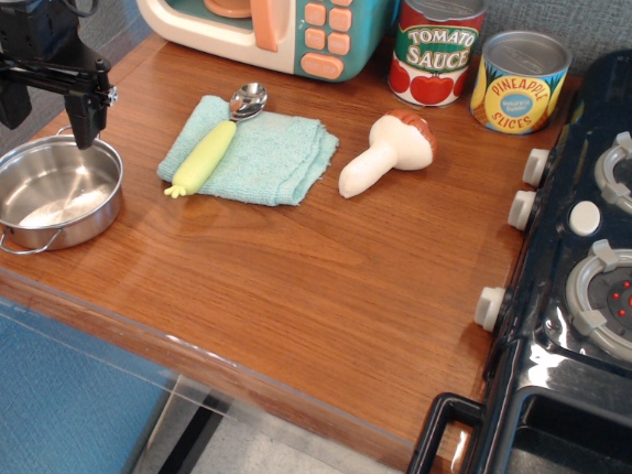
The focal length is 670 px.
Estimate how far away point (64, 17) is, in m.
0.410
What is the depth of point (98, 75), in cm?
40.7
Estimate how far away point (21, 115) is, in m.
0.464
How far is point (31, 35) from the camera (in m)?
0.388
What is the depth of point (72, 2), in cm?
41.4
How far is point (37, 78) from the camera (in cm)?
42.3
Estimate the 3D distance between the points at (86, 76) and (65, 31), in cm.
3.2
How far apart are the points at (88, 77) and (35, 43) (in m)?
0.036
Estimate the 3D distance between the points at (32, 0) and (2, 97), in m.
0.091
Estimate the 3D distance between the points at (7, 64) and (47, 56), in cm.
4.2
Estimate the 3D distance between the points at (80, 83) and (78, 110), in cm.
1.7
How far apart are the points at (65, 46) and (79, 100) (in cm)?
3.5
